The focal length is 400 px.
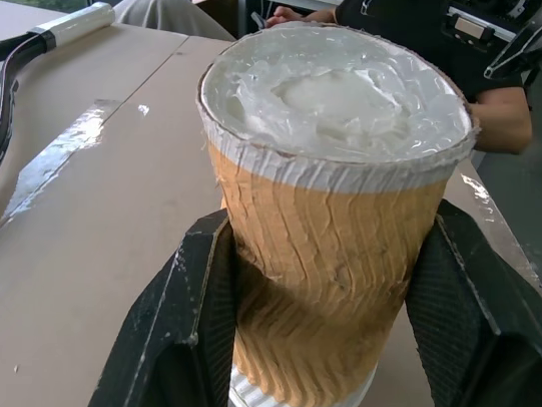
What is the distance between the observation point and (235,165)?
6.7 cm

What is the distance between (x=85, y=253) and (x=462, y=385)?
237 millimetres

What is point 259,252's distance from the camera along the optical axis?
0.073 metres

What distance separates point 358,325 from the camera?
0.082m

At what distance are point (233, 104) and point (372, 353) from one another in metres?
0.065

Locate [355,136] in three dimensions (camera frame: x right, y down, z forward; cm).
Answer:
(1.4, -1.1, 6.7)

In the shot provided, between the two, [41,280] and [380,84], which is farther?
[41,280]

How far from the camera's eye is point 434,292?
0.235ft

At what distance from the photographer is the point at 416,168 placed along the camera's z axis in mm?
63

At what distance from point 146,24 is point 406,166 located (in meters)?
0.952

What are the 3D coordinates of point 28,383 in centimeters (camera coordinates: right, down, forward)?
(-11.4, 8.4, 18.8)

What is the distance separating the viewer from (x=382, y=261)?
71 millimetres

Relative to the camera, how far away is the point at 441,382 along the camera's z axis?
7.0 centimetres

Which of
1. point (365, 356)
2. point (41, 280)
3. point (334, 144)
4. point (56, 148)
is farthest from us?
point (56, 148)

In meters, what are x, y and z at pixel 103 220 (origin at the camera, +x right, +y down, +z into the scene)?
(-0.114, 0.011, 0.272)

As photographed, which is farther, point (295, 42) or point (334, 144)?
point (295, 42)

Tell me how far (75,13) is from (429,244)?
1.961ft

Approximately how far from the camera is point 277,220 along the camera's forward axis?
0.068 metres

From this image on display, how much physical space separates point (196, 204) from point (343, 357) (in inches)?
8.74

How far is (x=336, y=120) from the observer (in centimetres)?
7.1

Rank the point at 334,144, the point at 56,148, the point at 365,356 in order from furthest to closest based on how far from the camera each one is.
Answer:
the point at 56,148
the point at 365,356
the point at 334,144

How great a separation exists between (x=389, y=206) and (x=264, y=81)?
3.6cm

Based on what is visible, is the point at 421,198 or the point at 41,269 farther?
the point at 41,269
